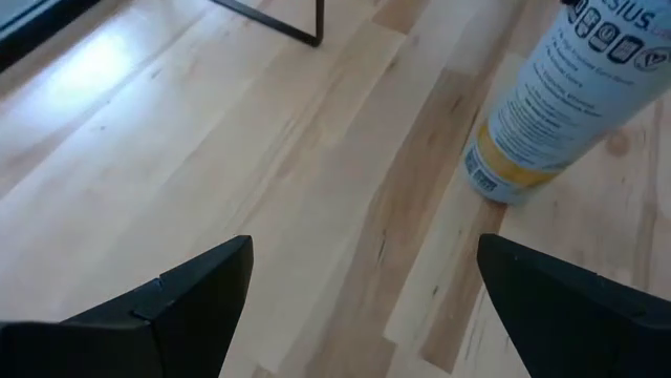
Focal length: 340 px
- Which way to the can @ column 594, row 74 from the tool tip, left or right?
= right
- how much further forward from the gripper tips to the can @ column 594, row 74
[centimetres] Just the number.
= 5.5
